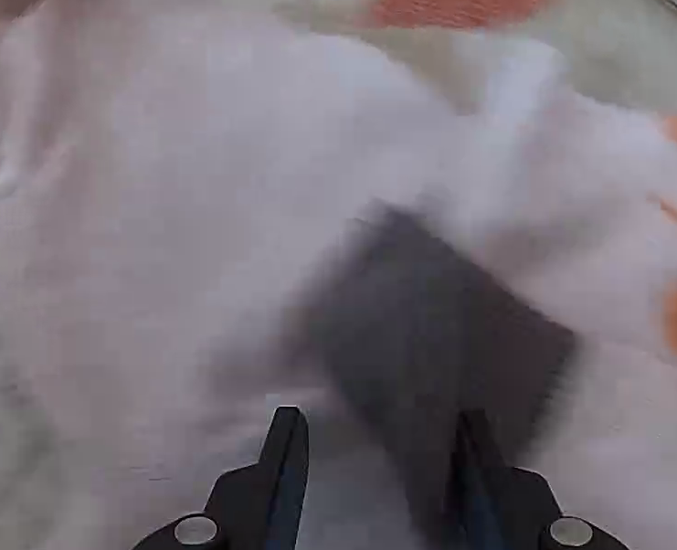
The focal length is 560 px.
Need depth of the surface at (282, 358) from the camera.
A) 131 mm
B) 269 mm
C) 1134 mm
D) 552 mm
A)
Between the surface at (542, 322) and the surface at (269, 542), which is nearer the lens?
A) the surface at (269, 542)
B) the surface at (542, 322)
A)
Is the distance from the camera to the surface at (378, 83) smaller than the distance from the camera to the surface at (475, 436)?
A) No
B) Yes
A)
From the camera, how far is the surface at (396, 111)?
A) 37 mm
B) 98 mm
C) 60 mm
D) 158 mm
D)
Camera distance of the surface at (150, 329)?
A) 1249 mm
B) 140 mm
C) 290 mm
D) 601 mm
B)
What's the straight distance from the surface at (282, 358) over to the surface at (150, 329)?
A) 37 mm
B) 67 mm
A)
